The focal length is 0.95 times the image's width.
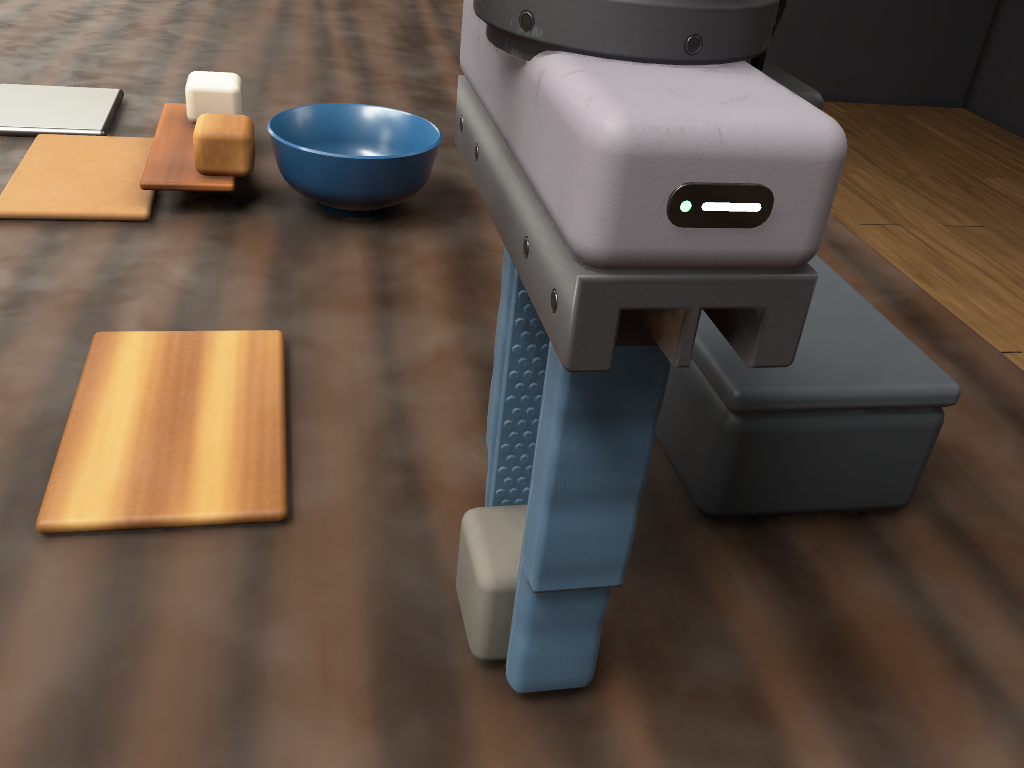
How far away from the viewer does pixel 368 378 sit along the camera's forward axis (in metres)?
0.421

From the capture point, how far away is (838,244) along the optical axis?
24.15 inches

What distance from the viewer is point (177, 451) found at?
354mm

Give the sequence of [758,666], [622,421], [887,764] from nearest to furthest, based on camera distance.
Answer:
1. [622,421]
2. [887,764]
3. [758,666]

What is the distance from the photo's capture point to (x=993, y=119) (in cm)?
411.7

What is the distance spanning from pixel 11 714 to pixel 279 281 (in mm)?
270

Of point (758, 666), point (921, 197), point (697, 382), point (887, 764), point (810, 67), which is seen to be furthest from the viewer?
point (810, 67)

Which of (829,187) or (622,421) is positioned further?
(622,421)

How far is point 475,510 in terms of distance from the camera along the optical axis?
0.293 m

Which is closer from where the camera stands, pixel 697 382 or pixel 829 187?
pixel 829 187

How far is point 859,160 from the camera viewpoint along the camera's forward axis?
11.317 ft

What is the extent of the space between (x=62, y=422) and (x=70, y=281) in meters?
0.122

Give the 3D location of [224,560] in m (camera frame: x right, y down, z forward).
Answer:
(-0.093, 0.057, 0.317)

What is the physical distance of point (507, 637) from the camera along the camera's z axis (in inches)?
11.05

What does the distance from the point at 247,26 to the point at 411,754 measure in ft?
2.779

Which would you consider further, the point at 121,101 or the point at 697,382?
the point at 121,101

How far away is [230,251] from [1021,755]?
0.415 metres

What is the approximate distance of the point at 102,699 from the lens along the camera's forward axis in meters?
0.266

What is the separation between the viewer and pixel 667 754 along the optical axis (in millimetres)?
270

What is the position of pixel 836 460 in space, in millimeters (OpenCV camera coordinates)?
(116, 27, 351)

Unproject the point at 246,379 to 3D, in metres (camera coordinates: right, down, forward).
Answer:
(-0.108, -0.002, 0.399)

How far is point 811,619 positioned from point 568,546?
0.397 ft
